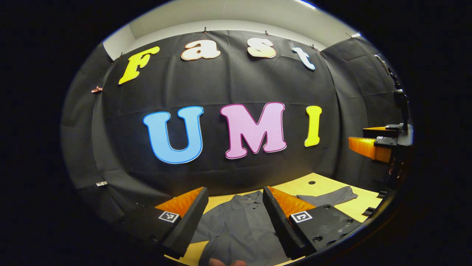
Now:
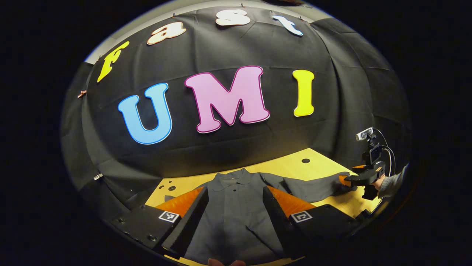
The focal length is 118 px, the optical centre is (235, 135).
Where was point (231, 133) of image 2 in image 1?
[253, 160]
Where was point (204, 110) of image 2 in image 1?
[234, 139]
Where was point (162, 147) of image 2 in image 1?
[184, 168]
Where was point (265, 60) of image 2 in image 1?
[286, 96]
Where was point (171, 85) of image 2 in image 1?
[206, 110]
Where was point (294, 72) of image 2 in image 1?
[307, 108]
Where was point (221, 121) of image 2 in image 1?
[247, 149]
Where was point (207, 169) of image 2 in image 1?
[224, 191]
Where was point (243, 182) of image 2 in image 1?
[260, 201]
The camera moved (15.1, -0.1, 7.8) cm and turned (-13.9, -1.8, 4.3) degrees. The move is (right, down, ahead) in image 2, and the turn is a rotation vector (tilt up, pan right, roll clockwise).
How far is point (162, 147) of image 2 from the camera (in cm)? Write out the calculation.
Same point in image 1: (184, 168)
Lens distortion: too large to triangulate
Depth by eye ≈ 54.9 cm
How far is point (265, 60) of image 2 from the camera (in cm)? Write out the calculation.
Same point in image 1: (286, 96)
Lens distortion: too large to triangulate
Depth by eye ≈ 45.1 cm
